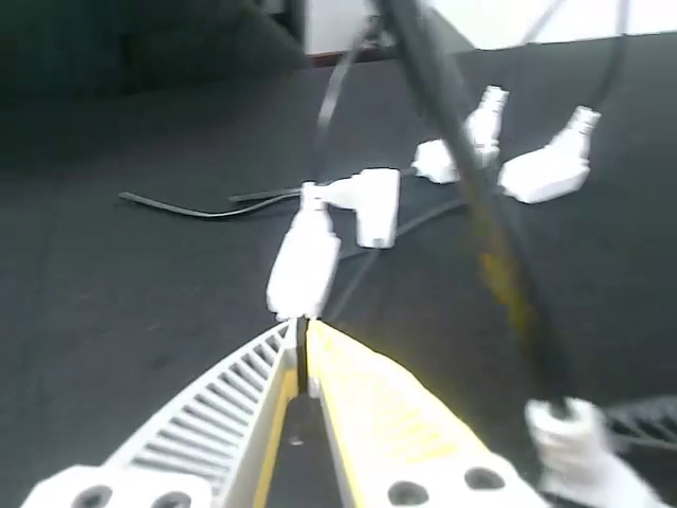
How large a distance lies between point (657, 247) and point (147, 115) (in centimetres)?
37.6

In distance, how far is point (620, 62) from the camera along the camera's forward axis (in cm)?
45.9

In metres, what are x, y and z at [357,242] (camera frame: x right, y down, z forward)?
(0.019, -0.003, 0.304)

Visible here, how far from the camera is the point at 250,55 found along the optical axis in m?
0.437

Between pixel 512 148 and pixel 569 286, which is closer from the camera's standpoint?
pixel 569 286

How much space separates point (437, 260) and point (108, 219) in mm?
210

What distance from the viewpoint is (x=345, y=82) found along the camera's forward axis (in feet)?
1.396

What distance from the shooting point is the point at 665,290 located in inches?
11.24

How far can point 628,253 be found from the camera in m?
0.303

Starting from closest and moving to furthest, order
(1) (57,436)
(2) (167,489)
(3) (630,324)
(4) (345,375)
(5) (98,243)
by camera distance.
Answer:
(2) (167,489) → (4) (345,375) → (1) (57,436) → (3) (630,324) → (5) (98,243)

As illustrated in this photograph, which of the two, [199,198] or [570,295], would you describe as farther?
[199,198]

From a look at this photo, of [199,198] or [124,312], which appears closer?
[124,312]

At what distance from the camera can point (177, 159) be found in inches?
13.83

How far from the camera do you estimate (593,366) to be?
0.826 ft

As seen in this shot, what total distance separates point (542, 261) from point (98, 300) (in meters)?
0.263

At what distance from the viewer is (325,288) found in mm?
268

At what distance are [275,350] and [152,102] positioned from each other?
0.341 metres

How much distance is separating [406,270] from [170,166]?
18.4 cm

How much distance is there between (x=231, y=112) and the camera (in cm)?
39.0

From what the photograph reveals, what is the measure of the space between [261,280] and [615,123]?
320mm

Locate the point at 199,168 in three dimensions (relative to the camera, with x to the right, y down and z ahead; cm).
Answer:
(-9.1, -5.7, 34.5)

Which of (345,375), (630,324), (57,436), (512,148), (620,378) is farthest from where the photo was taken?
(512,148)

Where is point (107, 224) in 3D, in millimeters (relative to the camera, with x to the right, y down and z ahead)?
(-140, -15, 308)
